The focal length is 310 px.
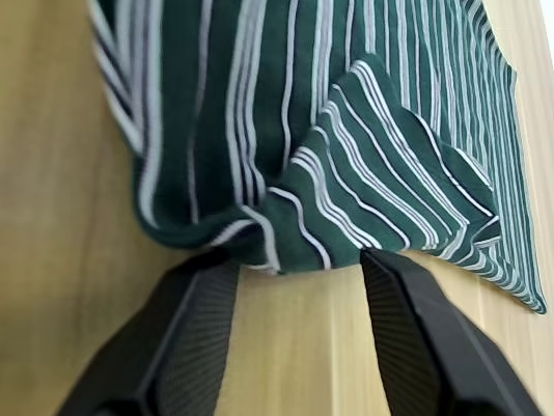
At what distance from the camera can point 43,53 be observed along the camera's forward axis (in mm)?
90

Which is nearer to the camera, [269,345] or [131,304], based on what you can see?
[131,304]

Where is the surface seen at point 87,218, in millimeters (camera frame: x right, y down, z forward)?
(-53, 3, 86)

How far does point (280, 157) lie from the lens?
119 millimetres

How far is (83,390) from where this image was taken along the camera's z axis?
0.163ft

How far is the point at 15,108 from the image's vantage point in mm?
83

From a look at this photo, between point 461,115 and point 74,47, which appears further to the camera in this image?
point 461,115

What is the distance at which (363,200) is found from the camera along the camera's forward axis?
148mm

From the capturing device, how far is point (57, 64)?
0.09 m

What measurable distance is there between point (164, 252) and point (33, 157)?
0.04 metres

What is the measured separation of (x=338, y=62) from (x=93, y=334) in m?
0.15

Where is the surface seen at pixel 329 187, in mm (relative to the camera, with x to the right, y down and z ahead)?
(21, -8, 131)

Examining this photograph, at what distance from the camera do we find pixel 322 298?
0.449 feet

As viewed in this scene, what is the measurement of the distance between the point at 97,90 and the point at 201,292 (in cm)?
7.2

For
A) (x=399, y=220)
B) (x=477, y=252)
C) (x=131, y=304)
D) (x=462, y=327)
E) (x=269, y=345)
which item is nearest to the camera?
(x=462, y=327)

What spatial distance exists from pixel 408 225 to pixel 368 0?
0.12m

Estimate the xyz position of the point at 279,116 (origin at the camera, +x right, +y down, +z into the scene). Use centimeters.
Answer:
(0.1, -3.5, 12.3)

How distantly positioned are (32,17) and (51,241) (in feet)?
0.21

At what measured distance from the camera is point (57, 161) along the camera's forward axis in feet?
0.28

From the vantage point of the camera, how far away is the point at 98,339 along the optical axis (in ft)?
0.27

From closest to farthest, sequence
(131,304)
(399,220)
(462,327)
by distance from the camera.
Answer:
(462,327) < (131,304) < (399,220)

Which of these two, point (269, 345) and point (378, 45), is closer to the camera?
point (269, 345)
